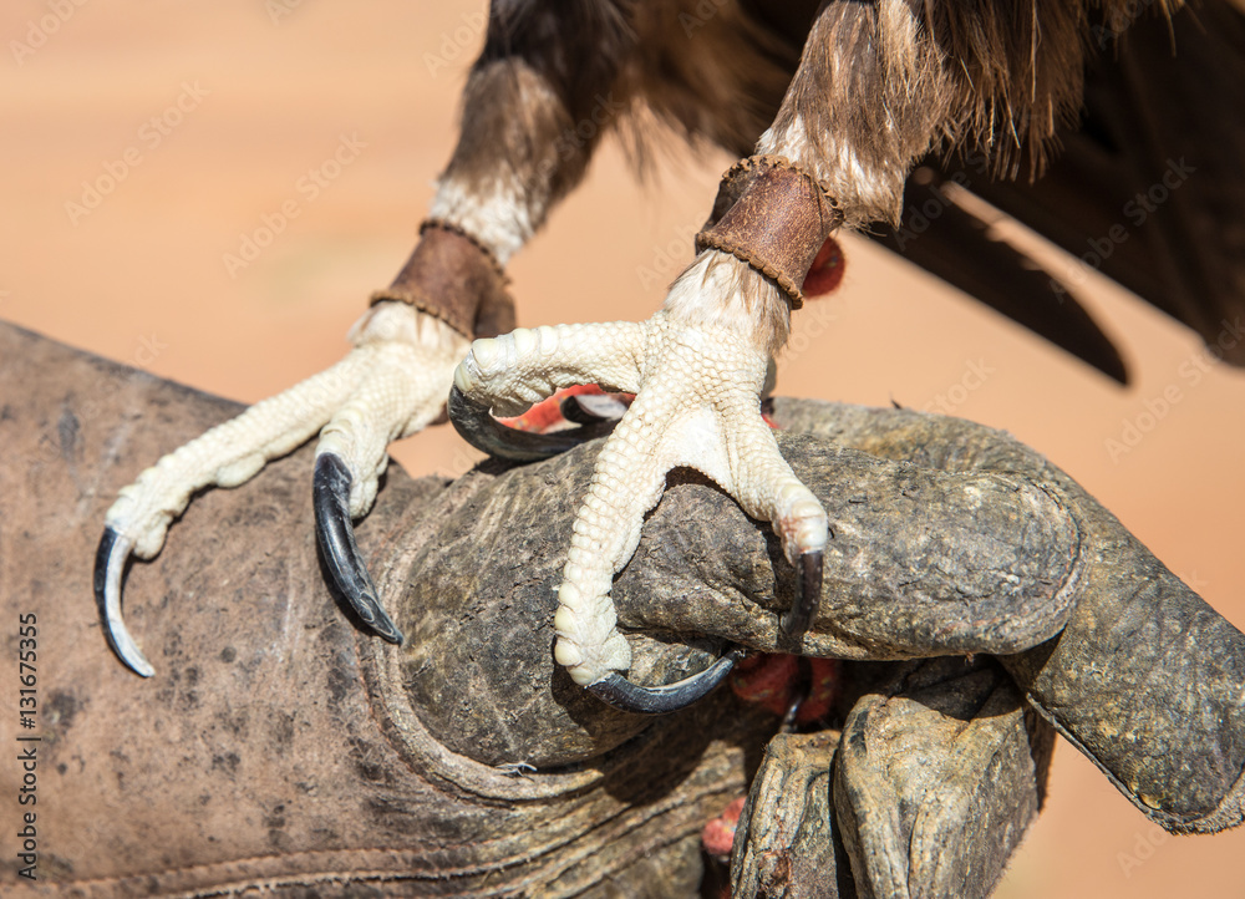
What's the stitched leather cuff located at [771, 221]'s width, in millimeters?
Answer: 21mm
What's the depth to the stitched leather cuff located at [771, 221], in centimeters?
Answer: 18.0cm
